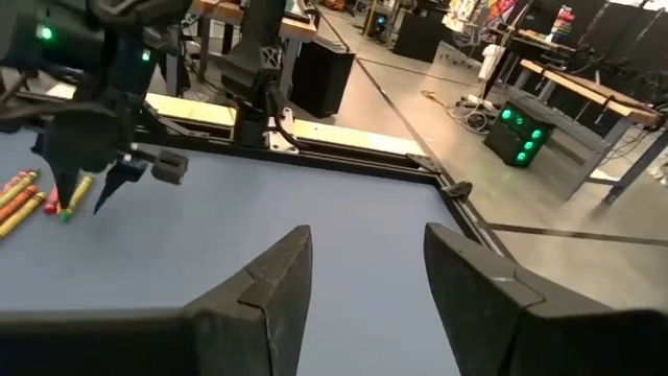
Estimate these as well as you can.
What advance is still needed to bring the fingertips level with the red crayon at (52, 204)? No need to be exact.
10 inches

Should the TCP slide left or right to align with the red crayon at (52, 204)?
left

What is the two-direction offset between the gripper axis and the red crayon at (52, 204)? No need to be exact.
left by 13 inches / down by 4 inches

